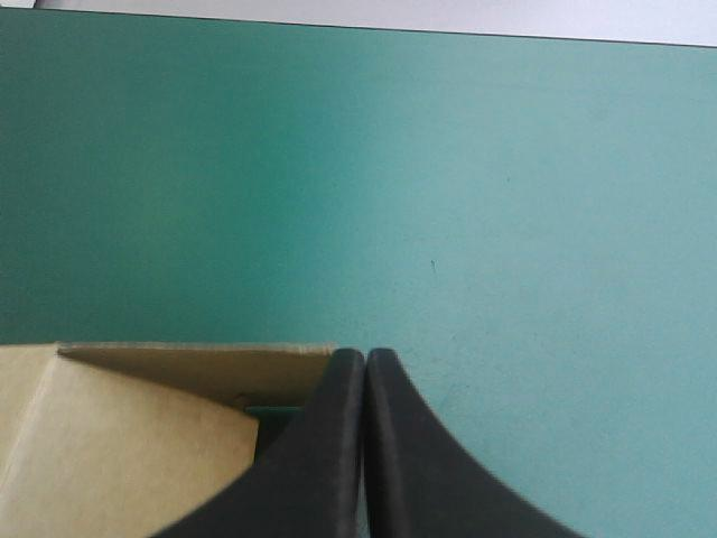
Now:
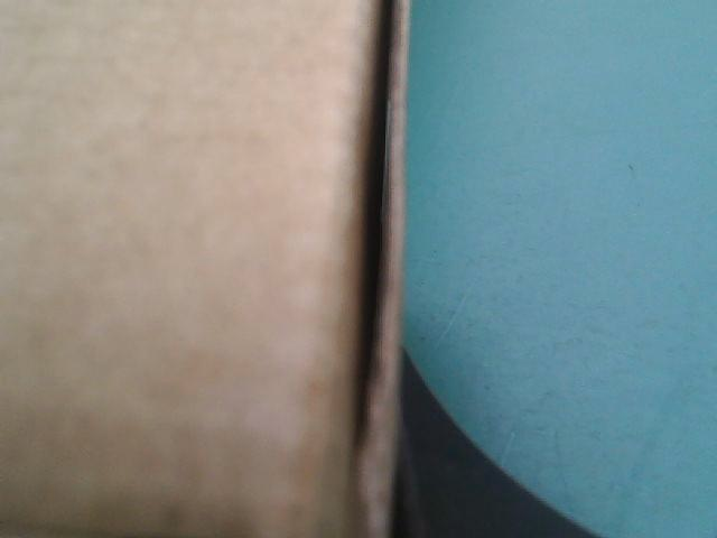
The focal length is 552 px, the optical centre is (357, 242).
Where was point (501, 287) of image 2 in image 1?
hidden
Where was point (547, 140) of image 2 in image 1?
[384, 265]
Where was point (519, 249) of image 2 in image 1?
[366, 334]
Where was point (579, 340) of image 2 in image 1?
hidden
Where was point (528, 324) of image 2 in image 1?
hidden
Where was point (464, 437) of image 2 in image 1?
on the gripper
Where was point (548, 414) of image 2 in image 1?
hidden
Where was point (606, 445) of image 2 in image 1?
hidden
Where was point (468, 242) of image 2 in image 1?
[337, 330]
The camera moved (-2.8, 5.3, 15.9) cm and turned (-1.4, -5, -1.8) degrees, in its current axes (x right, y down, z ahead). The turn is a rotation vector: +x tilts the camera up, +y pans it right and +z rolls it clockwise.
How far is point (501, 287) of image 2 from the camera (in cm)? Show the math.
Same point in image 1: hidden, so can't triangulate
Estimated depth ≈ 22.3 cm
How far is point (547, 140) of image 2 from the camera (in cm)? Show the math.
Same point in image 1: (384, 265)
Lens distortion: small
With the camera's turn undone = (384, 265) rotated by (1.4, 5, 1.8) degrees = (432, 253)
Disparity in x = 432 − 547 = -115 px
Pixels from centre = 432 − 357 = 75 px
Depth = (focal length × move right − pixels from centre × move ahead) ÷ disparity = (552 × (-2.8) − 75 × 15.9) ÷ (-115) = (-1545.6 − 1192.5) ÷ (-115) = -2738.1 ÷ (-115) = 23.8 cm
